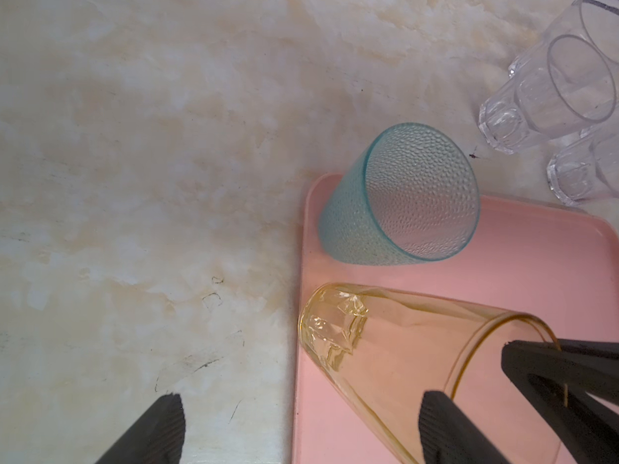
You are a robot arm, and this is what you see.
Prompt: Check the photo: how much farther is point (564, 212) than point (50, 230)? A rough figure will do.
Response: 6 in

Prompt: At what distance from the camera does the table seen at (49, 147) appear? A rough figure will do.
Response: 10 in

Prompt: Where along the depth axis is point (308, 148), counting from the camera? A rough figure will do.
Response: 12 in

Prompt: If I drew a straight line from the table seen at (49, 147) to point (10, 61), how long would it be? A rough figure will do.
Response: 3 in

Prompt: Please tell me whether point (174, 149) or point (576, 455) is farther from the camera.
Response: point (174, 149)

Prompt: How far is point (10, 61) from where the picture was taken? A rough figure will do.
Response: 10 in

Prompt: From this vantage point, how far off is point (156, 366)? A rough figure will do.
Response: 9 in

Prompt: How long would a straight line from point (156, 366) to point (564, 212) be? A rough figure will do.
Response: 17 in

